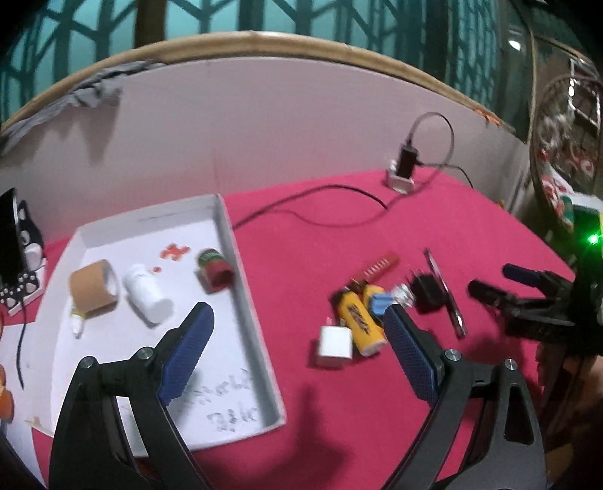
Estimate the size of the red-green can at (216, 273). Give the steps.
Real span: about 4.6 cm
Endpoints: (203, 250), (225, 288)
Span in pixels = sqrt((225 - 203)^2 + (288 - 250)^2) = 44 px
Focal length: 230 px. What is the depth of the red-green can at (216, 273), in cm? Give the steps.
Depth = focal length * real span / span in pixels = 230 * 4.6 / 44 = 24.0 cm
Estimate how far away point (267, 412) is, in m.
0.143
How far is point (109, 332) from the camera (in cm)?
17.1
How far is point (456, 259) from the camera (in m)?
0.296
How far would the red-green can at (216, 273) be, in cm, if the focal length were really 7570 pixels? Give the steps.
Depth = focal length * real span / span in pixels = 7570 * 4.6 / 44 = 791.4 cm
